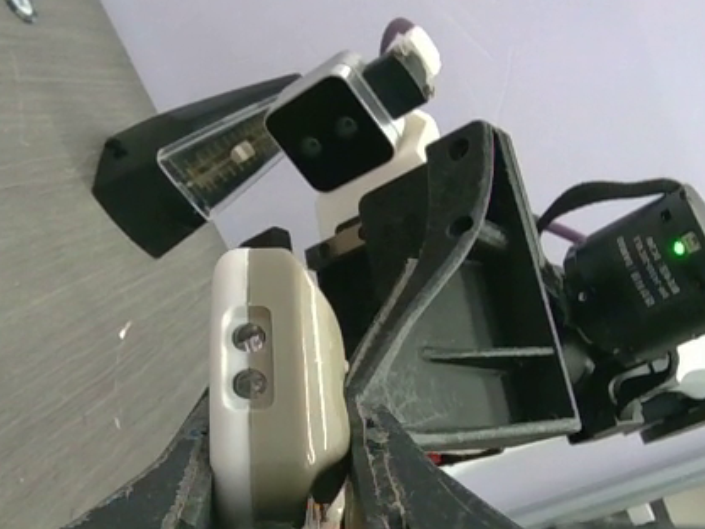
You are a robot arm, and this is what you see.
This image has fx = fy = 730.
what is distance of the point at (286,414) to the camera
I need it in inches.
The camera is separated from the point at (286,414) by 4.3 inches.
Which is closer: the point at (408,487), the point at (643,109)?
Between the point at (408,487) and the point at (643,109), the one closer to the camera is the point at (408,487).
I'd like the distance from the camera to the point at (673,174). I need it in inches.
In this image, the depth of the point at (673,174) is roughly 31.8 inches.
How far is the point at (73,349) from me, looking through this camera (inches)?
The camera is separated from the point at (73,349) by 20.2 inches.
If I'm looking through this camera, how far away is the point at (494,87) (inches)?
In camera coordinates, the point at (494,87) has a depth of 32.1 inches.
Less than 15 inches from the camera: is that where the point at (185,349) is? (yes/no)
no
